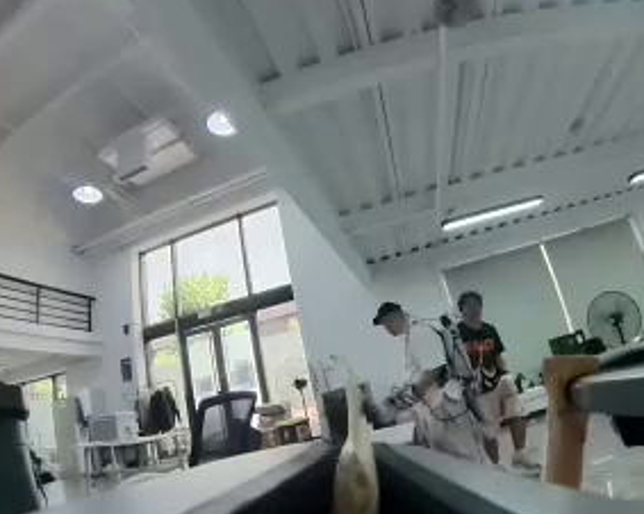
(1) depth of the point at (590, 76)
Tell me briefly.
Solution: 2.15 m.
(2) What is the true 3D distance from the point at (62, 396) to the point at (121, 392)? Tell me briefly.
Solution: Approximately 1.43 m.
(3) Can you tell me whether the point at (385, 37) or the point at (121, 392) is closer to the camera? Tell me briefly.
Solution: The point at (385, 37), I think.
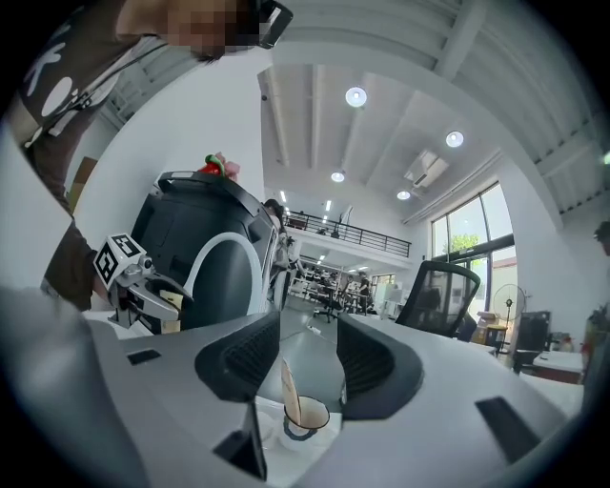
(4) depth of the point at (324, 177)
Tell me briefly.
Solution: 6.36 m.
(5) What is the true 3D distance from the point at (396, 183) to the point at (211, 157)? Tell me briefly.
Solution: Approximately 7.01 m.
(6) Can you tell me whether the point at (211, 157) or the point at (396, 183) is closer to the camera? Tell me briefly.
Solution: The point at (211, 157), I think.
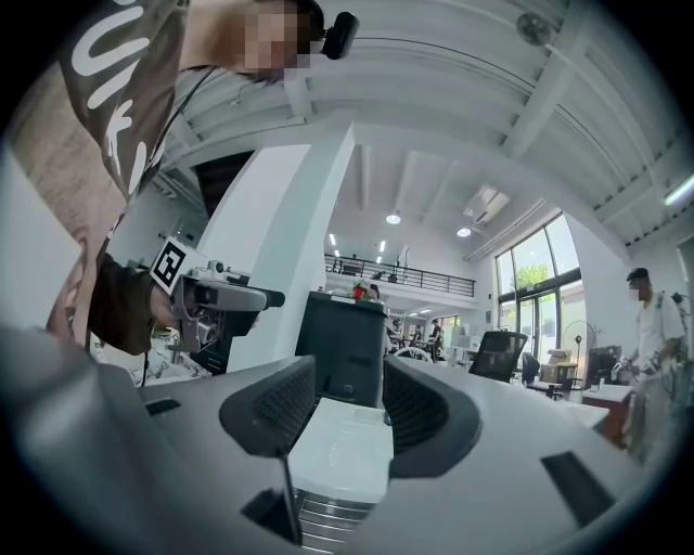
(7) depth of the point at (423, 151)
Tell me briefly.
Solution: 1.15 m.
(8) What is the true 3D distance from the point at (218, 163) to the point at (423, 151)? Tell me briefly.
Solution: Approximately 2.55 m.
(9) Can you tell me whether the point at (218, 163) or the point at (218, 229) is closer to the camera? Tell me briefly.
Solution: The point at (218, 229), I think.
